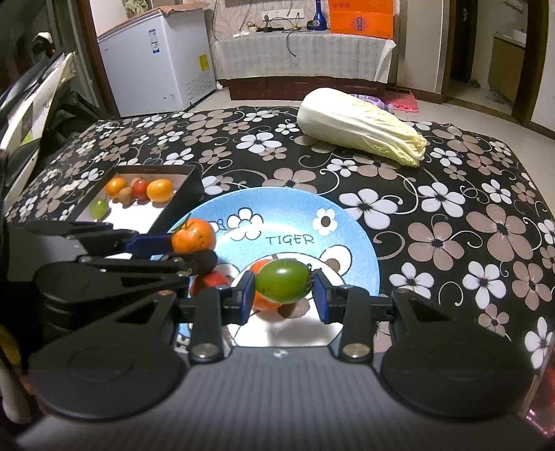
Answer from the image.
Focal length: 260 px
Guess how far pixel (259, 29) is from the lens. Approximately 66.6 inches
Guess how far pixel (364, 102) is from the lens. Approximately 13.6 inches
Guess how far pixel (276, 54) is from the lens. Approximately 59.0 inches
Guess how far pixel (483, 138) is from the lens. Approximately 15.9 inches
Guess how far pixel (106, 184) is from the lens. Approximately 13.2 inches
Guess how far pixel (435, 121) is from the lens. Approximately 57.2 inches
